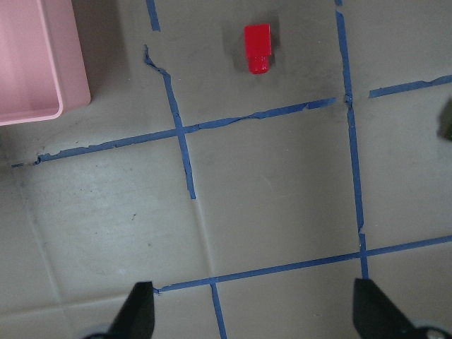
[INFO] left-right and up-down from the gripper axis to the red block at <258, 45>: Right by 0.025 m; up by 0.182 m
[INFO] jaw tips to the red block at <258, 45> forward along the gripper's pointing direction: 0.267 m
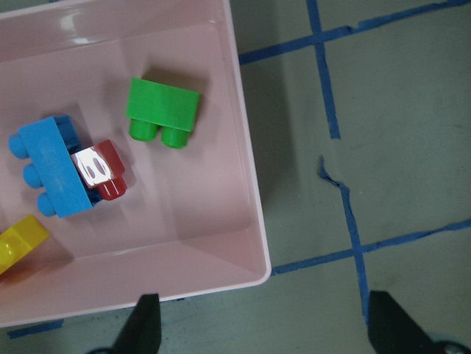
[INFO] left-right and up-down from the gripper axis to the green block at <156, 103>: Left by 0.093 m; up by 0.110 m
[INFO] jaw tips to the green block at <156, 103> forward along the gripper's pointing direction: 0.193 m
